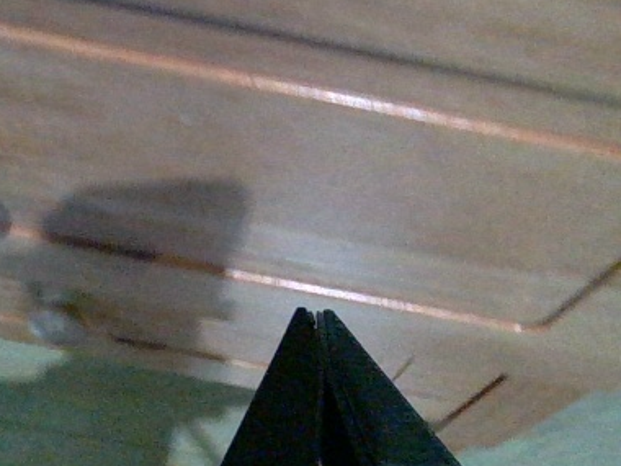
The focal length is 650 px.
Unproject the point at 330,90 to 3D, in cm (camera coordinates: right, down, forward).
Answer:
(0.4, -2.6, 11.9)

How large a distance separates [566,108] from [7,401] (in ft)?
1.334

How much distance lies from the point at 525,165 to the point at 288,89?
5.0 cm

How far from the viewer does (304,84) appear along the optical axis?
118mm

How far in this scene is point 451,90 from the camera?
116 mm

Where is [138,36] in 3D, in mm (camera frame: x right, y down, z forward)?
(-30, -35, 111)

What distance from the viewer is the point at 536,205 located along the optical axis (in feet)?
0.464

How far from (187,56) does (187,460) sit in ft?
1.162

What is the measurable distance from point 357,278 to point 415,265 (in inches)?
0.69

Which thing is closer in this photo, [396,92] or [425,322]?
[396,92]

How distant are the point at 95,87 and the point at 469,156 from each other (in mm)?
74

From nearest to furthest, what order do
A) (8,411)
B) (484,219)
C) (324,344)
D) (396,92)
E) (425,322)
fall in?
(324,344)
(396,92)
(484,219)
(425,322)
(8,411)

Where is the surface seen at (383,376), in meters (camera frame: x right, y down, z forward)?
(0.009, 0.018, 0.085)

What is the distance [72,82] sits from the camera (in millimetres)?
121

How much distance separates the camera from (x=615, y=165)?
0.427 ft

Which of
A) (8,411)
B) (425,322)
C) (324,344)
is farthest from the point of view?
(8,411)

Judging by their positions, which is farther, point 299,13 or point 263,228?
point 263,228

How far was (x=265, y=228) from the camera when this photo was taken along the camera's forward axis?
0.161 m

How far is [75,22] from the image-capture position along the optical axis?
109 mm

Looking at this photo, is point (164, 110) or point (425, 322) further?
point (425, 322)

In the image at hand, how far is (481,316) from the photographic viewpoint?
0.190 meters

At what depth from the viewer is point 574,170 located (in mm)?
132
